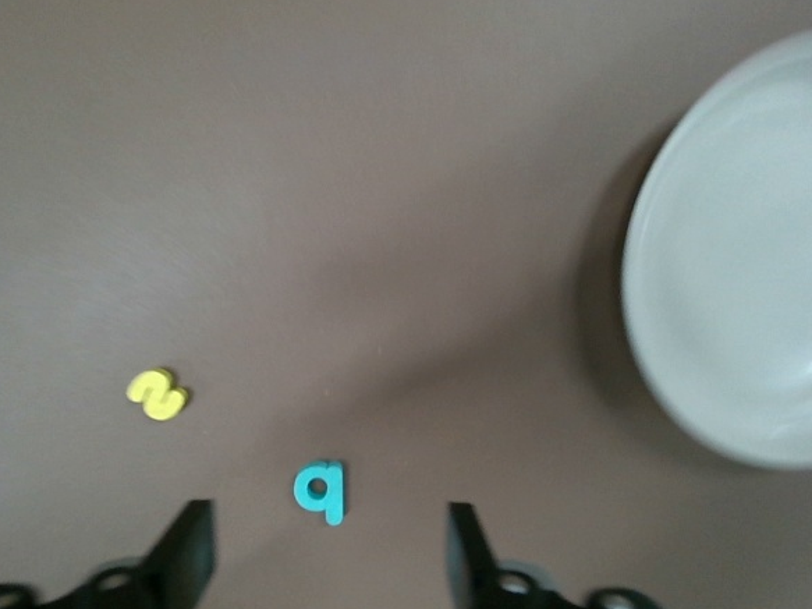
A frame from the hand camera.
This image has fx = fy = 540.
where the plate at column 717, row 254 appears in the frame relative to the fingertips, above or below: above
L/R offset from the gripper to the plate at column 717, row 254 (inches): 7 to the right
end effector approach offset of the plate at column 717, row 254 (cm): 11
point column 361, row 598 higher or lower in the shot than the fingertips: lower
